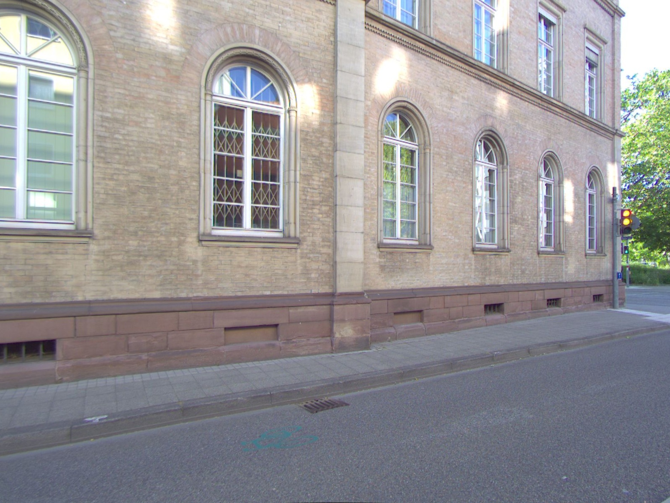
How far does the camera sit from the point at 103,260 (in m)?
5.38

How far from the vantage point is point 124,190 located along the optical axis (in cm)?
553

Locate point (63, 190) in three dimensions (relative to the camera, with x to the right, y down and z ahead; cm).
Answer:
(-364, -78, 556)

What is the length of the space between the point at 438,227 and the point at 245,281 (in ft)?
15.1

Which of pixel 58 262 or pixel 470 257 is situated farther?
pixel 470 257

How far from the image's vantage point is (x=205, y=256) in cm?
599

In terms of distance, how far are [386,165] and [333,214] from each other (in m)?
2.41

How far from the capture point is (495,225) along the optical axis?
10592 millimetres

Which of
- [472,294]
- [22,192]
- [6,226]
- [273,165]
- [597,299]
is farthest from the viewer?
[597,299]

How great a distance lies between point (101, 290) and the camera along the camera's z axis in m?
5.41

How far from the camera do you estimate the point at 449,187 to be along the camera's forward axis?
30.2 ft

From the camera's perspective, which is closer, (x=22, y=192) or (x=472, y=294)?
(x=22, y=192)

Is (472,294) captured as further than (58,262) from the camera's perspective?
Yes

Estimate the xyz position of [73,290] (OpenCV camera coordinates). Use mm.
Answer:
(-3316, 480, 5254)

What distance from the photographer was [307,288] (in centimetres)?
675

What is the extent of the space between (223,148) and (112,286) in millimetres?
2616

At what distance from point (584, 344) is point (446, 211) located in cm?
375

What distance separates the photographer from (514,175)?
10.8 m

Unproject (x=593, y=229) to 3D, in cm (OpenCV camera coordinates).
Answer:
(894, -74, 1418)

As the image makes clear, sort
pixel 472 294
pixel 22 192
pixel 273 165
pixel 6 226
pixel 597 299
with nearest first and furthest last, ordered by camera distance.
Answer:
pixel 6 226
pixel 22 192
pixel 273 165
pixel 472 294
pixel 597 299

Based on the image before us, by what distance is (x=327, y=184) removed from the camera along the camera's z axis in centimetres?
695

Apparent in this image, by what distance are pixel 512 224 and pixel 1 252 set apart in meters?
10.4

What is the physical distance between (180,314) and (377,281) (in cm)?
366
